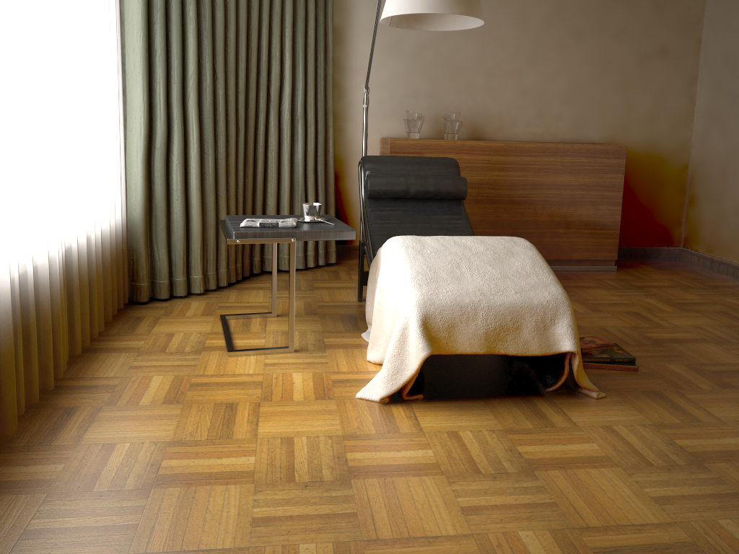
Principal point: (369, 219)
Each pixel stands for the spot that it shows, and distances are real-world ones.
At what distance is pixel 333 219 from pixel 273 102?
1268 mm

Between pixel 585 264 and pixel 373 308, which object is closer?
pixel 373 308

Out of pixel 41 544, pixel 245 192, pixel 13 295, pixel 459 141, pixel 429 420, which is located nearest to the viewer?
pixel 41 544

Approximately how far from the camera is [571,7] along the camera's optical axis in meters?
4.69

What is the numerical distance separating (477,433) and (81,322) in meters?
1.62

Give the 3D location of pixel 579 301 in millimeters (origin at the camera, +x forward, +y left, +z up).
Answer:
(3677, -1209, -475)

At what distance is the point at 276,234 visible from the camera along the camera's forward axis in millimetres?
2641

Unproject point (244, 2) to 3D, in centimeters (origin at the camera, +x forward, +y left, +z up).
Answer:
(365, 72, 124)

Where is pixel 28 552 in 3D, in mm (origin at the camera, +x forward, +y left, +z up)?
(1403, 750, -732)

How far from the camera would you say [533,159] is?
171 inches

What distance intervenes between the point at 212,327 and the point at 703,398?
209 cm

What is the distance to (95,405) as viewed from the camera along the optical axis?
2.14 metres

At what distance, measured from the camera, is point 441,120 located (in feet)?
14.4

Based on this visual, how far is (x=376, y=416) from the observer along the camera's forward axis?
212 centimetres

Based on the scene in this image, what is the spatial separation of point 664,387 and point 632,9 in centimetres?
330

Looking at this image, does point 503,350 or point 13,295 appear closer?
point 13,295

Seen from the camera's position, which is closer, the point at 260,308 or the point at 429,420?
the point at 429,420

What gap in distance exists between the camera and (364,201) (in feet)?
11.7

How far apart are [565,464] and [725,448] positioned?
1.80ft

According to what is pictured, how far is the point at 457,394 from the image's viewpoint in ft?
7.62

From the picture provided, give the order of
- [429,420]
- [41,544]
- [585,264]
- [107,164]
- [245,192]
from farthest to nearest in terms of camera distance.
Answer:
[585,264] > [245,192] > [107,164] > [429,420] > [41,544]

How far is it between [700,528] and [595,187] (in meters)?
3.14

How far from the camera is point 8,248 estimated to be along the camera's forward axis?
5.95 feet
